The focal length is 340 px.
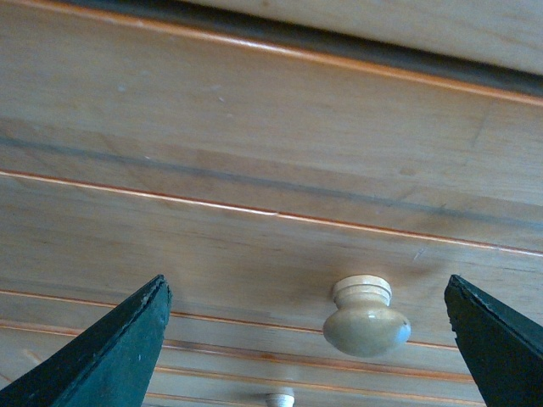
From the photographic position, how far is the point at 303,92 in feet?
0.202

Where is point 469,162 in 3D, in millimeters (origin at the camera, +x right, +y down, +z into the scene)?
(42, -10, 71)

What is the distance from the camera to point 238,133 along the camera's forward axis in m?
0.068

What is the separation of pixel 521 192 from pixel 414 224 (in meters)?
0.024

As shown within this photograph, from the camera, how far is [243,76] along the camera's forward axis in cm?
6.0

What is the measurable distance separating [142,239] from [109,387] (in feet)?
0.129

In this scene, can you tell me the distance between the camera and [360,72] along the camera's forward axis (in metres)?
0.059

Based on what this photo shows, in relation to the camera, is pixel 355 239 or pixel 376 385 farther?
pixel 376 385

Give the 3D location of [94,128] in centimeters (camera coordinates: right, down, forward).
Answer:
(-3.6, -1.6, 6.9)

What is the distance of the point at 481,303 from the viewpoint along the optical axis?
8.3 cm

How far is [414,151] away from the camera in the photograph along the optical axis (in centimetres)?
7.0

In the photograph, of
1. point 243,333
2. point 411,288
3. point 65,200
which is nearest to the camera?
point 65,200

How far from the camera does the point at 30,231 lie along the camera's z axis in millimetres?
97

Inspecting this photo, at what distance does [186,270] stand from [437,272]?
7.8cm

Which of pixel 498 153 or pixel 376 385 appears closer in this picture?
pixel 498 153

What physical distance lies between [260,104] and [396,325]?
0.235 ft

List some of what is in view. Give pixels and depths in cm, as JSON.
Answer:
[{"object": "drawer", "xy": [255, 238], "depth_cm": 9.4}]

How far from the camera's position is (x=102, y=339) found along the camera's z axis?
7.1 centimetres
